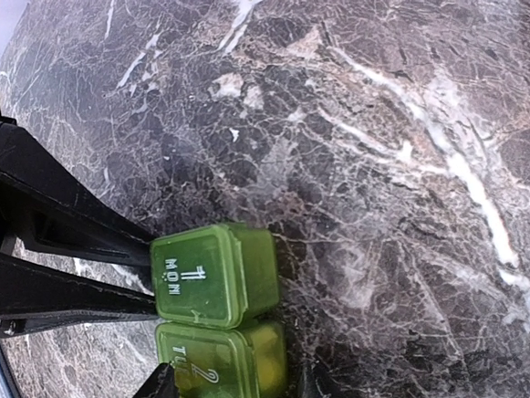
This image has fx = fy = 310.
From this vantage point, how far off is the green pill box at 215,271? (Unit: inches) Round it. Number only. Answer: 3
Up or down relative to the camera picture to get the arm pointing at the green pill box at 215,271? Answer: up
